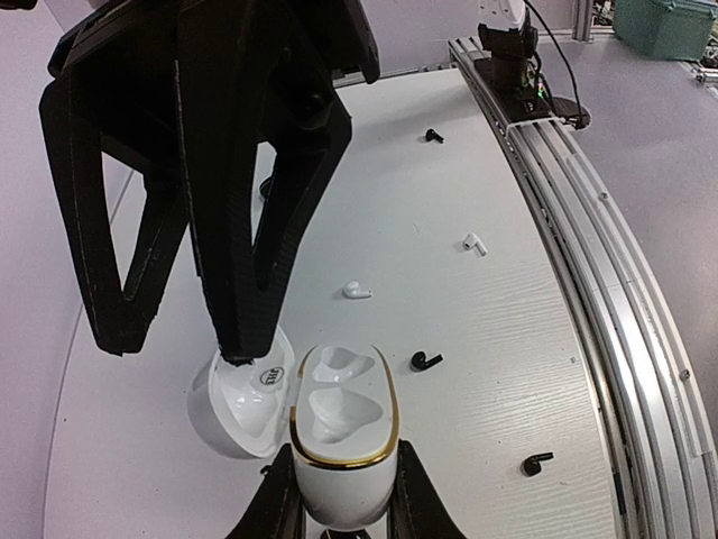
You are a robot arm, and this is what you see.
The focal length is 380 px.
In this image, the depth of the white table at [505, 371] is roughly 348 mm.
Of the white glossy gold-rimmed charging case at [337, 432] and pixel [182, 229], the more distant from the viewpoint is pixel [182, 229].
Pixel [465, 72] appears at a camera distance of 645 mm.
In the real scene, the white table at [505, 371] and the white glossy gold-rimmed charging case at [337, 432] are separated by 327 mm, point to point.
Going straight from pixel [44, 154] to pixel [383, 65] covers 680 mm.
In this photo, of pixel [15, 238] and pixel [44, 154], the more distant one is pixel [44, 154].
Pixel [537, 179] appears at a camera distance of 460 mm.
